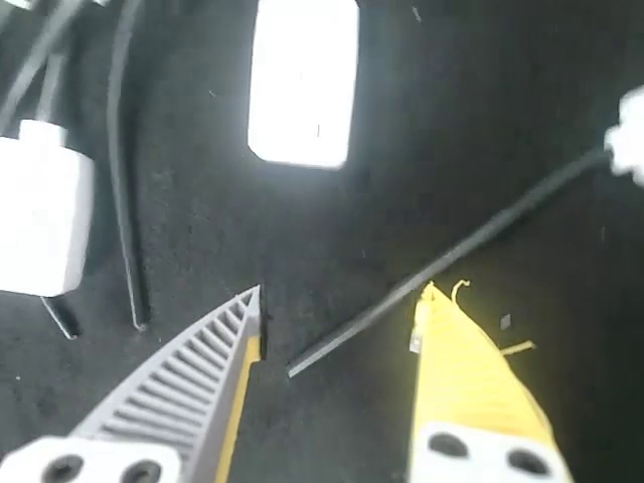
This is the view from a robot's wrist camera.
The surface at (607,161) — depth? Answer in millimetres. 151 mm
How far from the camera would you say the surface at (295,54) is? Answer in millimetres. 133 mm
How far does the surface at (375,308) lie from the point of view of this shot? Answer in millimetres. 164 mm
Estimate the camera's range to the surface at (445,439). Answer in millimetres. 77 mm
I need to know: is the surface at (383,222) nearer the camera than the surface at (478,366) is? no
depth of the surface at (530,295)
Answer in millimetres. 160 mm
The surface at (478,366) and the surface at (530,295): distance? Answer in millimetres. 81 mm
